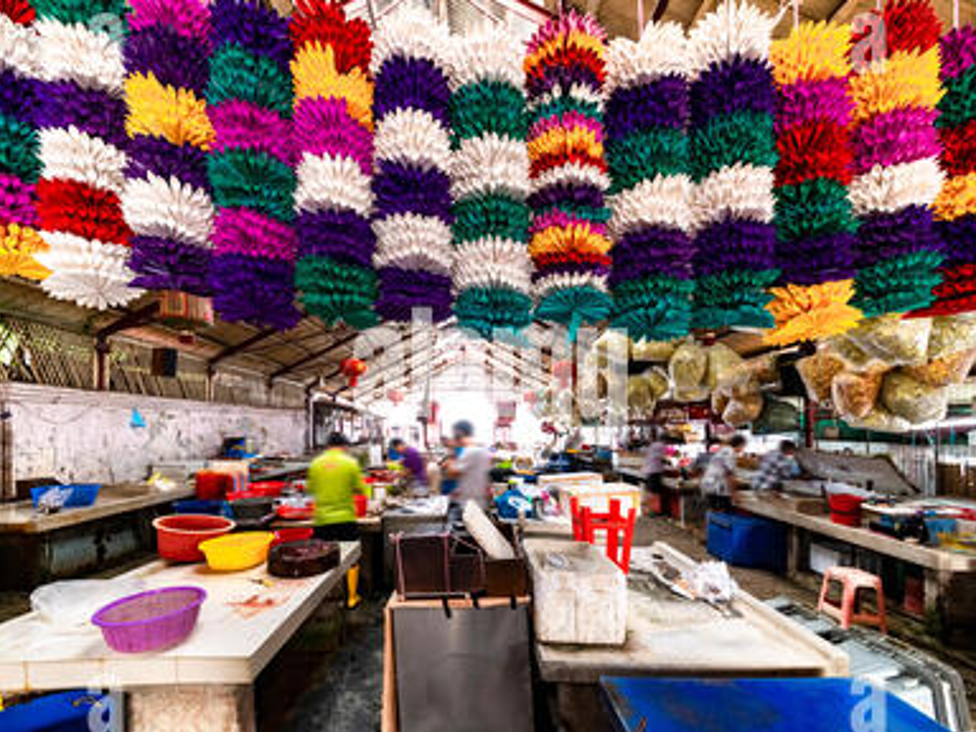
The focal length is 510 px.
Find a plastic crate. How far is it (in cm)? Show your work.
Position in the image: (745, 540)
Edge pixels: (705, 529), (786, 552)
Size in the image = √((786 − 705)² + (552 − 529)²) = 84 px
True size ≈ 67.3 cm
Depth = focal length × true size / size in the image = 510 × 67.3 / 84 = 408.6 cm
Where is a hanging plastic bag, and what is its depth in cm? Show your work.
Position in the image: (80, 601)
Edge pixels: (34, 611), (143, 585)
Size in the image = √((143 − 34)² + (611 − 585)²) = 112 px
True size ≈ 28.5 cm
Depth = focal length × true size / size in the image = 510 × 28.5 / 112 = 129.8 cm
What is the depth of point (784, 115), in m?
0.832
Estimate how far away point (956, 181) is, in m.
0.876
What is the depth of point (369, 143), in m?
0.807
